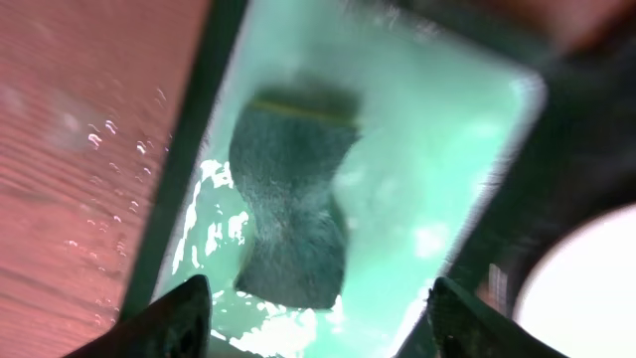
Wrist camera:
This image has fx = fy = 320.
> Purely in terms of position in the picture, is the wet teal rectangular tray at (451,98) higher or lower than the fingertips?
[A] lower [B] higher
B
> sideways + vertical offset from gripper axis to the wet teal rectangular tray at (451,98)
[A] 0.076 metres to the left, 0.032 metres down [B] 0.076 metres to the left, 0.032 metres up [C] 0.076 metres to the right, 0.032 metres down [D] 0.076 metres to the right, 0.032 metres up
D
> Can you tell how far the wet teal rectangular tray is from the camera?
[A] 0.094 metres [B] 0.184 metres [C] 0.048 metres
B
